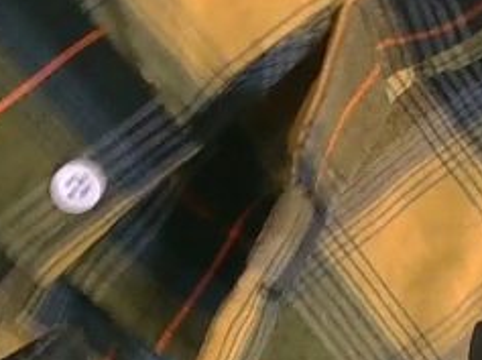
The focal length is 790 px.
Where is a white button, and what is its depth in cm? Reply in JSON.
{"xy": [76, 186], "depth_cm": 20.4}
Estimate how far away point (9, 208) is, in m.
0.202
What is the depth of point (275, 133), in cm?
23.2
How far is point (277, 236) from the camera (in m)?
0.225
